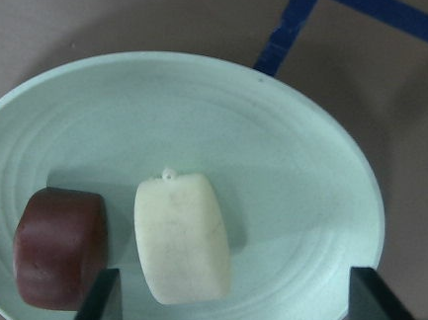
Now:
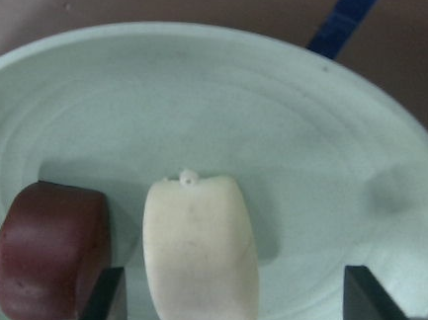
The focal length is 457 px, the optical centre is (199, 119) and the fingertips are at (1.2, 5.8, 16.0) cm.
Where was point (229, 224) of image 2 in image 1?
[202, 206]
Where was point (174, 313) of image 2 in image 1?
[161, 282]
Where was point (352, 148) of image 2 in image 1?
[295, 146]
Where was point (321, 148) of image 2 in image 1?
[272, 148]
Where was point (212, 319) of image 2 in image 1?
[192, 286]
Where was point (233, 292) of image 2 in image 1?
[207, 260]
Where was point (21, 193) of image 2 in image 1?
[33, 196]
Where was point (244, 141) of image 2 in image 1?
[211, 144]
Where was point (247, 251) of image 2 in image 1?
[217, 228]
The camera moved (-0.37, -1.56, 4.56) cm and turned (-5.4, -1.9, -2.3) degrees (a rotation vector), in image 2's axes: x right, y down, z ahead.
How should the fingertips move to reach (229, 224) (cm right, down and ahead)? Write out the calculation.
Match in image 1: (202, 206)
Lens distortion: small
Corrected for the turn = (202, 206) rotated by (5.4, 1.9, 2.3) degrees = (214, 162)
Shift in y = 162 − 224 = -62 px
Pixels from centre = 162 − 119 = 43 px
Depth = (focal length × move down − pixels from centre × move ahead) ÷ shift = (457 × (-1.56) − 43 × 4.56) ÷ (-62) = (-712.92 − 196.08) ÷ (-62) = -909 ÷ (-62) = 14.7 cm
Right of the camera = (x − centre x) × depth ÷ focal length = (229 − 199) × 14.7 ÷ 457 = 1.0 cm
Down from the camera = (y − centre y) × depth ÷ focal length = (224 − 119) × 14.7 ÷ 457 = 3.4 cm
Offset = (right, down, depth) − fingertips = (1.0, 3.4, 14.7) − (1.2, 5.8, 16.0) = (-0.2, -2.4, -1.3) cm
Between the fingers? no
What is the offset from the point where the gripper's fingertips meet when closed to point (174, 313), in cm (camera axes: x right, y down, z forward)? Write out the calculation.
Match in image 1: (161, 282)
Lens distortion: small
Corrected for the turn = (161, 282) rotated by (5.4, 1.9, 2.3) degrees = (172, 233)
Shift in y = 233 − 313 = -80 px
Pixels from centre = 233 − 119 = 114 px
Depth = (focal length × move down − pixels from centre × move ahead) ÷ shift = (457 × (-1.56) − 114 × 4.56) ÷ (-80) = (-712.92 − 519.84) ÷ (-80) = -1232.76 ÷ (-80) = 15.4 cm
Right of the camera = (x − centre x) × depth ÷ focal length = (174 − 199) × 15.4 ÷ 457 = -0.8 cm
Down from the camera = (y − centre y) × depth ÷ focal length = (313 − 119) × 15.4 ÷ 457 = 6.5 cm
Offset = (right, down, depth) − fingertips = (-0.8, 6.5, 15.4) − (1.2, 5.8, 16.0) = (-2.0, 0.7, -0.6) cm
Between the fingers? maybe
